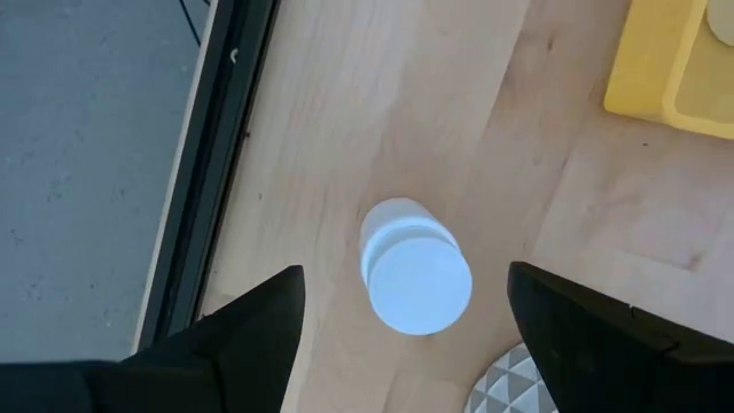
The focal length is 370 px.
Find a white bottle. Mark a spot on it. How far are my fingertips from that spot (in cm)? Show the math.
Where the fingertips would meet: at (404, 275), depth ≈ 11.0 cm
White bottle: at (416, 273), depth ≈ 12.2 cm
Forward = object depth - fingertip depth = 12.2 - 11.0 = 1.2 cm
Right of the fingertips ≈ 0.5 cm
Down from the fingertips ≈ 0.2 cm
Distance = sqrt(forward^2 + right^2 + down^2) = sqrt(1.2^2 + 0.5^2 + 0.2^2) = 1.3 cm
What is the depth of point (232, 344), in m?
0.062
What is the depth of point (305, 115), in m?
0.180
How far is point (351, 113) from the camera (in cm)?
18.0
